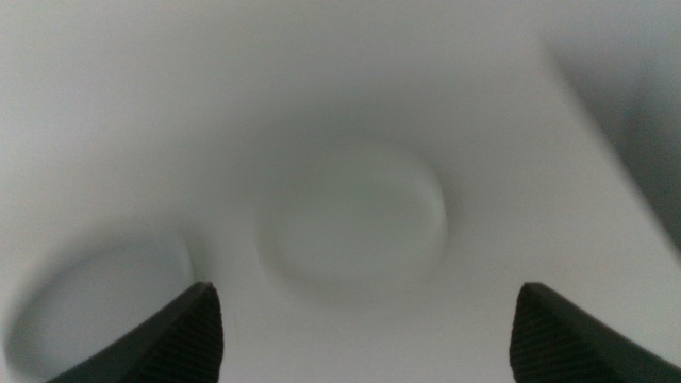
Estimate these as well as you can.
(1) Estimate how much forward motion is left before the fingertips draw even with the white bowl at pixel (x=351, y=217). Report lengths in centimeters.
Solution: 36
